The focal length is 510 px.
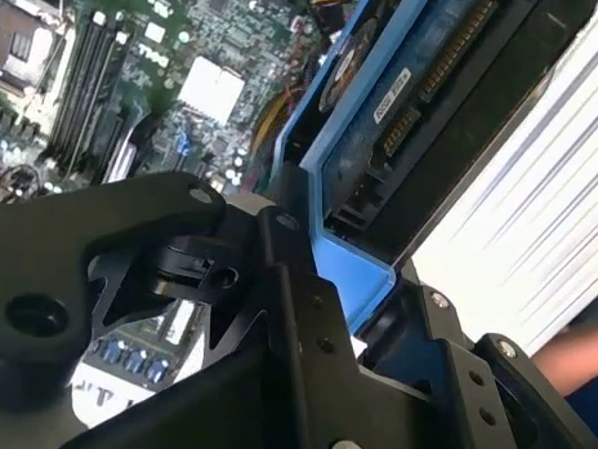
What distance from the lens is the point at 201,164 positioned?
0.472 meters

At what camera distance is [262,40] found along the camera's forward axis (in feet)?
1.385

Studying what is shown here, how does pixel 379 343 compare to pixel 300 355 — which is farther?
pixel 379 343

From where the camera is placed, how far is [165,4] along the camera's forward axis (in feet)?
1.368

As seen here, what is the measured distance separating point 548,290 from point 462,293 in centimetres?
9.3

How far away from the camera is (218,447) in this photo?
2.59 inches

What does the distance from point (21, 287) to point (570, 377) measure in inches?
32.09

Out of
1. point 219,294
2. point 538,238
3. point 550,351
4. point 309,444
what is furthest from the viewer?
point 550,351

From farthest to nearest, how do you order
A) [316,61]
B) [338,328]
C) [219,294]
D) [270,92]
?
[270,92] > [316,61] > [219,294] > [338,328]

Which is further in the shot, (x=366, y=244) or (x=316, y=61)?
(x=316, y=61)

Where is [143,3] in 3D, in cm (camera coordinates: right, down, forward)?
(-12.5, -17.9, 41.8)

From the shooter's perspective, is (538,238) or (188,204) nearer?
(188,204)

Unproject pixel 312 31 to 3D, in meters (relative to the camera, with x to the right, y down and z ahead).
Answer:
(0.011, -0.156, 0.414)

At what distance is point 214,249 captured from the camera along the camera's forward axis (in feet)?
0.346

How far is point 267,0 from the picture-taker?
0.406 metres

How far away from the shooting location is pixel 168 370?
44.1 cm

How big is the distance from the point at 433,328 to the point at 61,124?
1.464 ft

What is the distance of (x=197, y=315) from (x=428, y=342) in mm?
415

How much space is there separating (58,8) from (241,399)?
0.442m

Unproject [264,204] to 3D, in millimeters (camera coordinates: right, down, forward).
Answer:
(-8, -5, 125)

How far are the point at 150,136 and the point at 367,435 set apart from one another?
1.363ft

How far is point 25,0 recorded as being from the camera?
0.418 m

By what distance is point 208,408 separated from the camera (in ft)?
0.231
